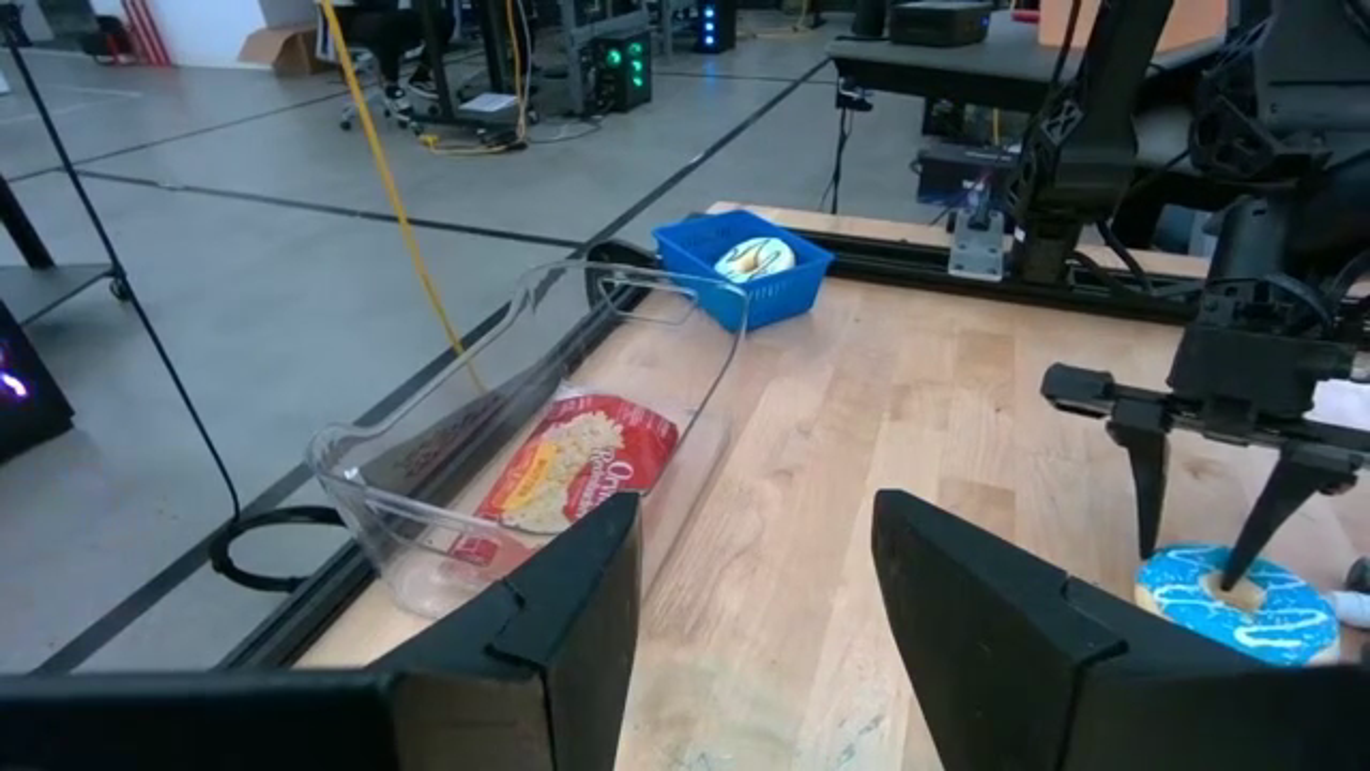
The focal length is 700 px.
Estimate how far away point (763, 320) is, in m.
0.630
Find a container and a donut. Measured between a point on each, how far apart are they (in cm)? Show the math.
Container: at (602, 330), depth: about 62.2 cm
Donut: at (758, 258), depth: about 63.0 cm
Difference across the image: about 15.6 cm
Depth difference = 63.0 - 62.2 = 0.8 cm
Straight-line distance = sqrt(difference across the image^2 + depth difference^2) = sqrt(15.6^2 + 0.8^2) = 15.6 cm
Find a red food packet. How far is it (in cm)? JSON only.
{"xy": [596, 448], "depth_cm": 45.5}
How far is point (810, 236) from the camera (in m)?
0.762
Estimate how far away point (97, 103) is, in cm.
505.5
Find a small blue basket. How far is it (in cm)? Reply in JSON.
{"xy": [696, 238], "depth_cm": 70.2}
